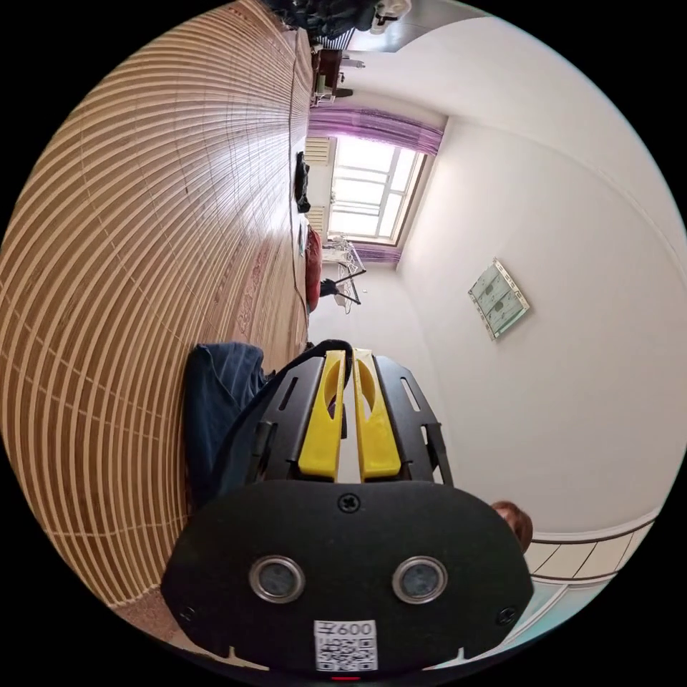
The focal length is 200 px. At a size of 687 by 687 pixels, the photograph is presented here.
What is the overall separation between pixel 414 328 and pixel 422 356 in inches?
28.63

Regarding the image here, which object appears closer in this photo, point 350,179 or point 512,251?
point 512,251

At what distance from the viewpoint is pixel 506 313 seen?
2.32 m

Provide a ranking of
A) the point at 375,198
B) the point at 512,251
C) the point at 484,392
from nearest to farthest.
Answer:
1. the point at 512,251
2. the point at 484,392
3. the point at 375,198

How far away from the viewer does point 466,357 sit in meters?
3.20

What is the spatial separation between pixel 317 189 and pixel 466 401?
16.932 feet

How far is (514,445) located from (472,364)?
4.915ft

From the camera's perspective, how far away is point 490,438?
2.57 meters

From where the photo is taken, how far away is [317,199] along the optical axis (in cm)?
371.9

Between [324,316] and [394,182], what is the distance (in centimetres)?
350.2

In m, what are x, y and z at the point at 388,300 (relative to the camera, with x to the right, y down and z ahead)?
(1.072, -1.225, 4.916)

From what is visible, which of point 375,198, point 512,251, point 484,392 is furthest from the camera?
point 375,198

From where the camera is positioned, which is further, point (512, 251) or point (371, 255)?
point (371, 255)

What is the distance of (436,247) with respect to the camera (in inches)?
146.62

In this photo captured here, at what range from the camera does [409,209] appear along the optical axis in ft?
13.37

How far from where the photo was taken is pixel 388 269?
5520 mm

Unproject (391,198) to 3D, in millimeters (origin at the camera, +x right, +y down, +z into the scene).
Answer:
(1085, -3564, 3964)

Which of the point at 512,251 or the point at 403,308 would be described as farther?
the point at 403,308

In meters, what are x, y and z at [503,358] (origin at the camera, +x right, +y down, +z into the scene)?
(2.303, 0.142, 2.436)

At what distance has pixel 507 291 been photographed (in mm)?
2241

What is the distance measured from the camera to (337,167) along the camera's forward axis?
3187 millimetres

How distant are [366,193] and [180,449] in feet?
17.08

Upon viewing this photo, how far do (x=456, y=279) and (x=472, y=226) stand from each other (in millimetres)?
1012
